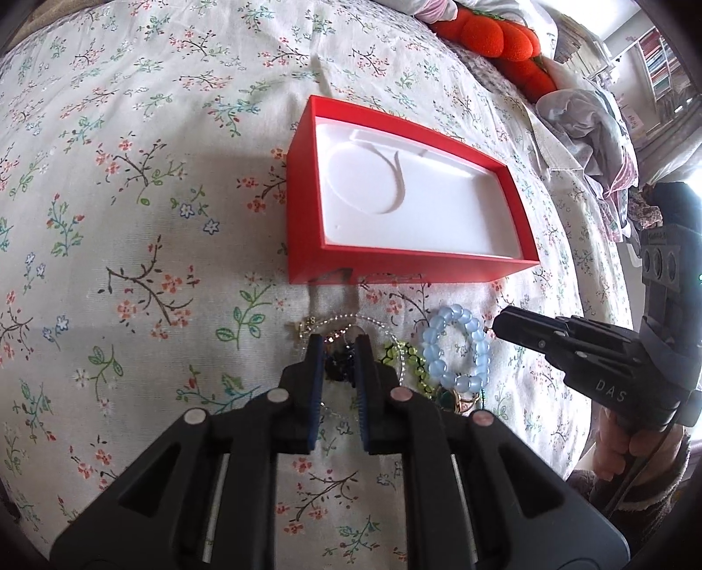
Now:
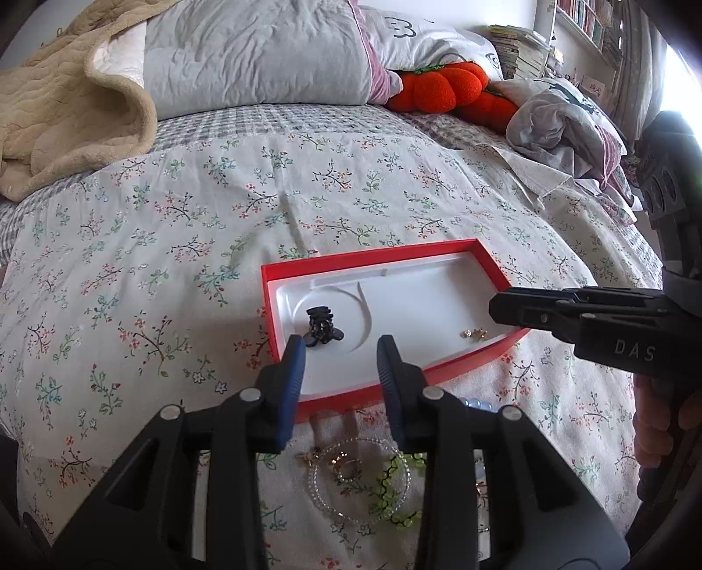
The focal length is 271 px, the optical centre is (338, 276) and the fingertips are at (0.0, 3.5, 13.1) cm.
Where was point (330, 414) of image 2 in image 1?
[331, 281]
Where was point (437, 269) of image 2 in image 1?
[465, 174]
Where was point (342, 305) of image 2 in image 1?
[376, 167]
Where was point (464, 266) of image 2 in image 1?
[487, 183]
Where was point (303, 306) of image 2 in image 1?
[338, 153]
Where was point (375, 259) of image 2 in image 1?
[418, 136]
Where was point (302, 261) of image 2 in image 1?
[352, 107]
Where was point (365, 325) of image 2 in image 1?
[396, 194]
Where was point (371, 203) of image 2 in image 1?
[401, 96]
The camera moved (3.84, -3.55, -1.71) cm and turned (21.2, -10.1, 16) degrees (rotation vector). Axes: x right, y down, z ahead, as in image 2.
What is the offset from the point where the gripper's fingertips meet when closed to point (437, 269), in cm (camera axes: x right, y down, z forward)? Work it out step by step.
Match in image 1: (465, 174)
Lens distortion: too large to triangulate
Depth: about 20.5 cm
Right of the camera: about 7.8 cm
Down from the camera: about -0.6 cm
Offset = (right, down, depth) - fingertips = (7.8, -0.6, 20.5) - (0.0, 3.5, 13.1) = (7.8, -4.1, 7.4) cm
Would the fingertips close on that exact spot? no
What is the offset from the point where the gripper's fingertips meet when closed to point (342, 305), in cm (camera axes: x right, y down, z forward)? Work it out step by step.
Match in image 1: (376, 167)
Lens distortion: small
Without the rotation = (376, 167) rotated by (-21.2, 10.1, -16) degrees = (404, 258)
Parallax in x = 404 - 342 = 62 px
Pixels from centre = 404 - 338 = 66 px
Depth = (focal length * move right - pixels from centre * move ahead) / parallax = (271 * 3.84 - 66 * (-1.71)) / 62 = (1040.64 - (-112.86)) / 62 = 1153.5 / 62 = 18.6 cm
Right of the camera = (x - centre x) * depth / focal length = (342 - 338) * 18.6 / 271 = 0.3 cm
Down from the camera = (y - centre y) * depth / focal length = (305 - 276) * 18.6 / 271 = 2.0 cm
Offset = (right, down, depth) - fingertips = (0.3, 2.0, 18.6) - (0.0, 3.5, 13.1) = (0.3, -1.5, 5.5) cm
Would the fingertips close on that exact spot? no
